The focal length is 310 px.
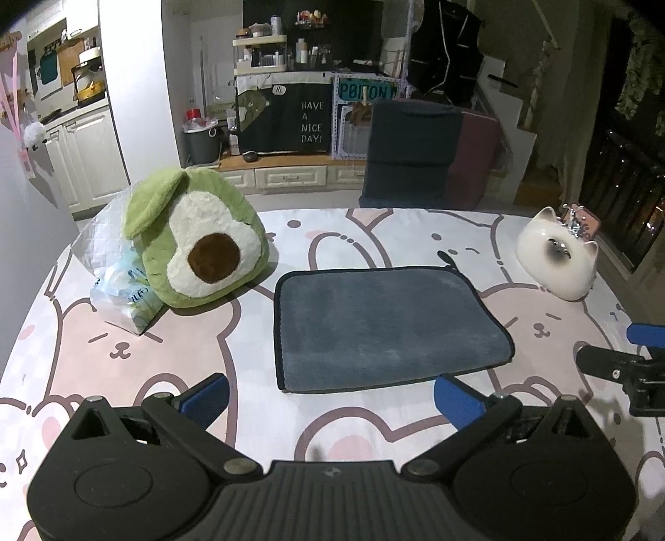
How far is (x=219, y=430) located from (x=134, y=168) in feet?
7.081

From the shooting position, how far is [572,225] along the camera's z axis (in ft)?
1.351

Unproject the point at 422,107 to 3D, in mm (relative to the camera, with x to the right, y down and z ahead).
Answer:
(338, -732, 958)

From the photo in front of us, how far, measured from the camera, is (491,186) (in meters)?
2.145

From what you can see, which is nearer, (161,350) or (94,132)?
(161,350)

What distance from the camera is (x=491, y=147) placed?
1657 millimetres

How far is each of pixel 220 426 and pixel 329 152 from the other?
6.603ft

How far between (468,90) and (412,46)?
473 mm

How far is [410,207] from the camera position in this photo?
1.226 meters

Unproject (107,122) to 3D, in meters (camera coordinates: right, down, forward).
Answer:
(-1.488, -1.206, 1.392)

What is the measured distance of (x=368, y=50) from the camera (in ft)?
5.420

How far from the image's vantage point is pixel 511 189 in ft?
7.099

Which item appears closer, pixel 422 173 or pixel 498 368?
pixel 498 368

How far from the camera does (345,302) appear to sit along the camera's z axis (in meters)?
0.410

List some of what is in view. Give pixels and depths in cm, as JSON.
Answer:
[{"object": "dark grey towel", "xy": [384, 326], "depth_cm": 38.3}, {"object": "bear-print tablecloth", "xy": [124, 353], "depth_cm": 34.6}, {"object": "plastic bag", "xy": [120, 287], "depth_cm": 33.0}, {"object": "white ceramic cat", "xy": [557, 258], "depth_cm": 42.5}, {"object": "avocado plush", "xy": [195, 245], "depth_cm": 35.5}]

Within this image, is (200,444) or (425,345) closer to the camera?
(200,444)

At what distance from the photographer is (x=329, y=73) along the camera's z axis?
1.501m

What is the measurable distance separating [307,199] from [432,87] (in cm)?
112.3
